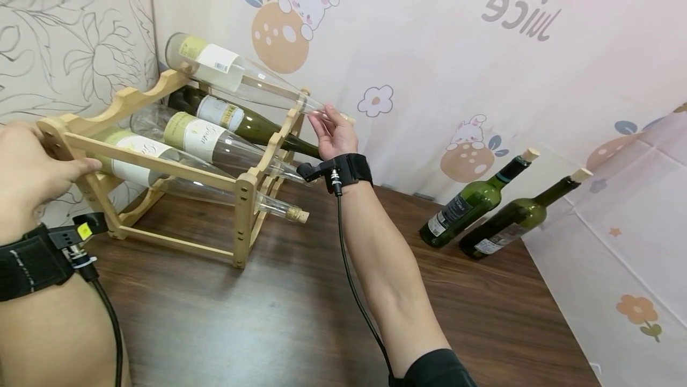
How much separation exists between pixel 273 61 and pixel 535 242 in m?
0.859

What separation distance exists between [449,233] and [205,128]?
0.585 m

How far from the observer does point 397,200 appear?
76.0 cm

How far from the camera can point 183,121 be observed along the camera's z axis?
1.360 ft

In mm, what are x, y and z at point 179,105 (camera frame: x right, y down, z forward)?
(-304, -191, 489)

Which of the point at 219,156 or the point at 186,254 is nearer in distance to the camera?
the point at 186,254

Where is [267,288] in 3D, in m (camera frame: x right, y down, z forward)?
(-0.120, 0.186, 0.444)

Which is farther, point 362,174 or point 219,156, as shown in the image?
point 219,156

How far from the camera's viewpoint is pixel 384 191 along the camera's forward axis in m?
0.800

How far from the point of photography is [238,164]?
527mm

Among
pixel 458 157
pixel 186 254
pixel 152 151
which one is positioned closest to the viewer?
pixel 152 151

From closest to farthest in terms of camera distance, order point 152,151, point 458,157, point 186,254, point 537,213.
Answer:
point 152,151 < point 186,254 < point 537,213 < point 458,157

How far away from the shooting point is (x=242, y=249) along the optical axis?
0.400m

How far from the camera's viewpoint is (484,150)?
63.2cm

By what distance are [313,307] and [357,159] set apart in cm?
29.7

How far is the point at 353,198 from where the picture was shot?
37.4cm

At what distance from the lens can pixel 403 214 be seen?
71.5 cm

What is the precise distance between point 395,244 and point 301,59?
446 mm

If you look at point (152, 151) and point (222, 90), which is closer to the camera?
point (152, 151)

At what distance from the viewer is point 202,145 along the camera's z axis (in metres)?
0.415

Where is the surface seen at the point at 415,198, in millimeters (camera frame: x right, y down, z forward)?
(247, 15, 765)

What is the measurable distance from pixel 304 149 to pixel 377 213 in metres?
0.285

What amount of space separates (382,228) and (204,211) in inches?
14.79
